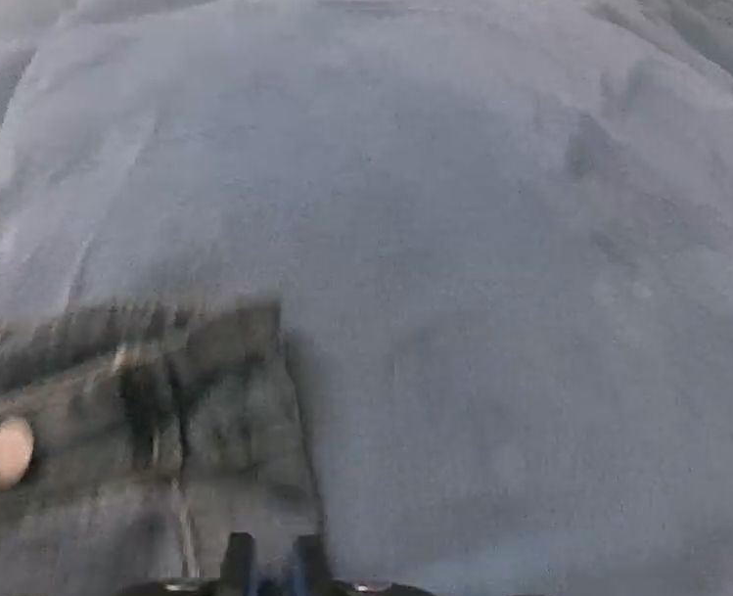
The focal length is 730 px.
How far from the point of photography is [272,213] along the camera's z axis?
212 mm

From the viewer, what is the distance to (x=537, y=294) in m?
0.189

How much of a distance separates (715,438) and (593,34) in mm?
175

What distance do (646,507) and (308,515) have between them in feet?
0.263

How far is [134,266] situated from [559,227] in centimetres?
12.5

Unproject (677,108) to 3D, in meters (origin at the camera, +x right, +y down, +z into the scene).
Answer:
(0.118, -0.073, 0.250)

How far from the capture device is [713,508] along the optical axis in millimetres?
159

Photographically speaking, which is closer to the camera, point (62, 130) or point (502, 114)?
point (502, 114)

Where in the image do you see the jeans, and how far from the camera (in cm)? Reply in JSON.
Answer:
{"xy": [102, 494], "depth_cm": 14.5}

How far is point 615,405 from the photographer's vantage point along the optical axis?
0.566 ft

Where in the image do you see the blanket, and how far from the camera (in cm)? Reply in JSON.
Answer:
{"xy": [590, 220], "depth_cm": 20.5}

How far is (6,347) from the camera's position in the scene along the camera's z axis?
191mm

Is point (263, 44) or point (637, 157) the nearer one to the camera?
point (637, 157)

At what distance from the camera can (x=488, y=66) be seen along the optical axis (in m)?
0.248

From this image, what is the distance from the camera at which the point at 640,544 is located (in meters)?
0.152

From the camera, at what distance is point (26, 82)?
308mm

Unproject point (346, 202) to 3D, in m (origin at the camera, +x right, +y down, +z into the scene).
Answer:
(-0.005, -0.028, 0.211)

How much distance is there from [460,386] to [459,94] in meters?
0.111

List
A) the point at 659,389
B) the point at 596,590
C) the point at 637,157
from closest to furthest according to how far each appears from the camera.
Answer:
the point at 596,590 < the point at 659,389 < the point at 637,157
